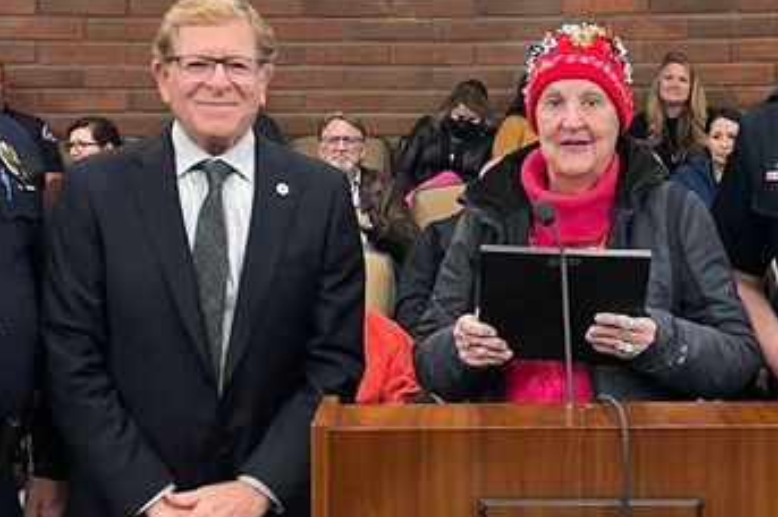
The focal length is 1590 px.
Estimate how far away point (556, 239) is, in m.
1.688
